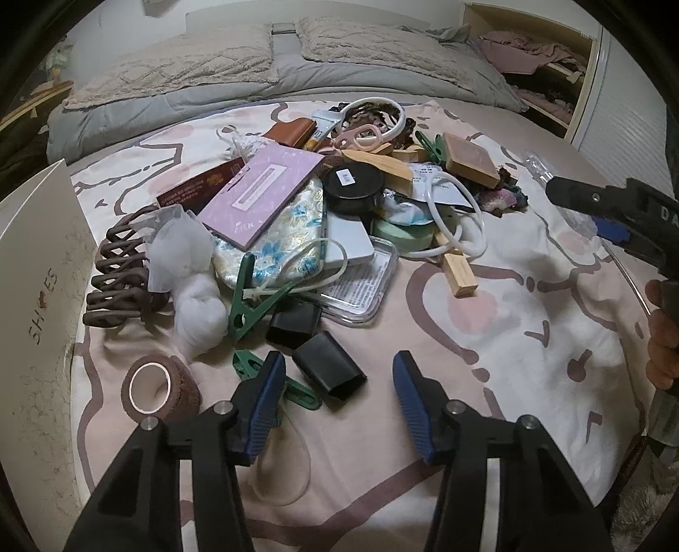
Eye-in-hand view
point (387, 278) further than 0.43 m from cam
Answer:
no
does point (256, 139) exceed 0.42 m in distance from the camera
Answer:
no
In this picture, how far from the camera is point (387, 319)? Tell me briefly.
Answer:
Roughly 0.159 m from the viewpoint.
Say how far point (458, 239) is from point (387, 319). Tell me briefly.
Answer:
I get 0.096 m.
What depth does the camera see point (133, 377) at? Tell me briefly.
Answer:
Roughly 0.104 m.
